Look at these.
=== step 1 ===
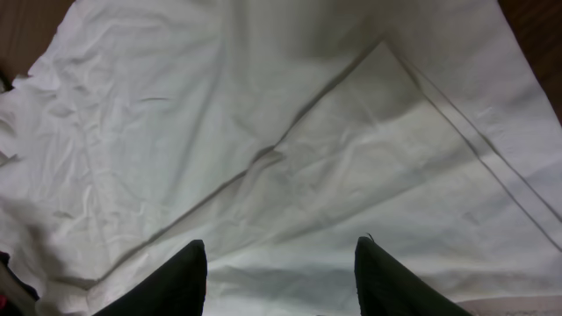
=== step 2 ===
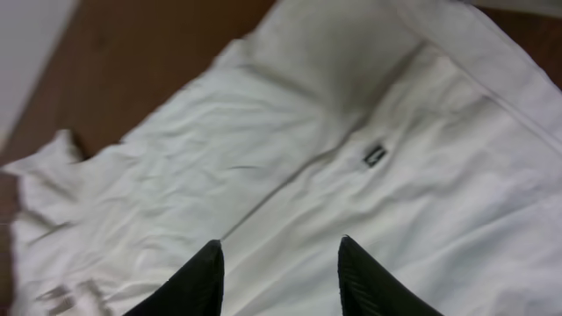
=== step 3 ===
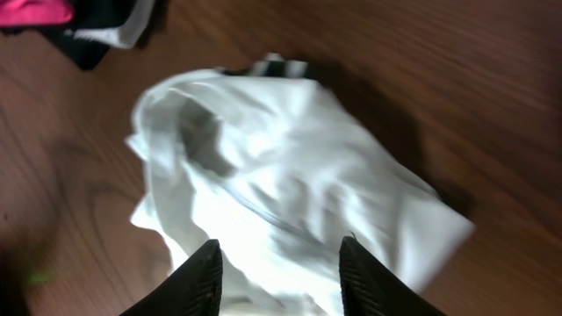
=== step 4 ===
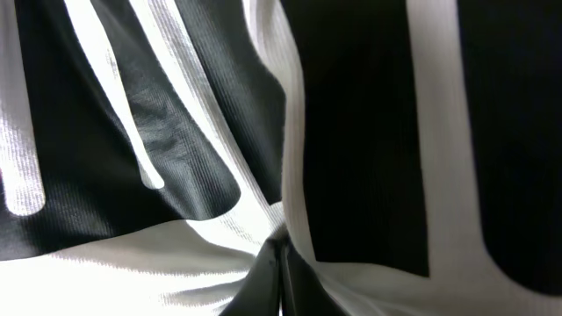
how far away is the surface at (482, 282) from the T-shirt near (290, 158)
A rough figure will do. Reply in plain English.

Somewhere around 0.09 meters.

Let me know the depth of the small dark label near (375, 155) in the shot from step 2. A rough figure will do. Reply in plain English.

About 0.22 meters from the camera.

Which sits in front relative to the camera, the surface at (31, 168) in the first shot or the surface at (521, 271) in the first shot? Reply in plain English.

It looks like the surface at (521, 271) in the first shot is nearer.

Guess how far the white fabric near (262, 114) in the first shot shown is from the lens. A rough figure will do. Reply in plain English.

0.19 meters or so.

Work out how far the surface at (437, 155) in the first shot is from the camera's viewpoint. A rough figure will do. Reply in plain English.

Its depth is about 0.15 meters.

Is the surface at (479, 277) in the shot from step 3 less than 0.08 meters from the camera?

No.

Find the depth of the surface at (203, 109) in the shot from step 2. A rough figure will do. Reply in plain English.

Roughly 0.30 meters.

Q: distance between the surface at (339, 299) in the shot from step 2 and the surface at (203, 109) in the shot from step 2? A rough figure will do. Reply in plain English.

They're about 0.22 meters apart.

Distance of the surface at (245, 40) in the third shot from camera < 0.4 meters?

Yes.

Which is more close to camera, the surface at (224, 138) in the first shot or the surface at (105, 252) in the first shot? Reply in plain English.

The surface at (224, 138) in the first shot is the nearer one.

